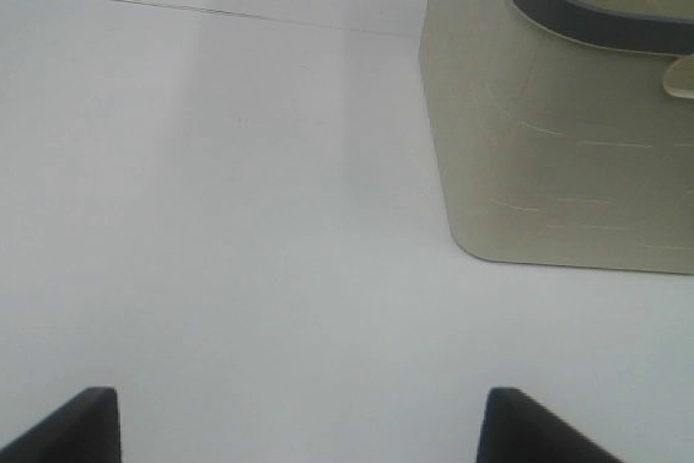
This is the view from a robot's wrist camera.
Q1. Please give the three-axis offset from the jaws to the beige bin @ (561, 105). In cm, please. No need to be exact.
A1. Right 14 centimetres, then up 4 centimetres, then forward 24 centimetres.

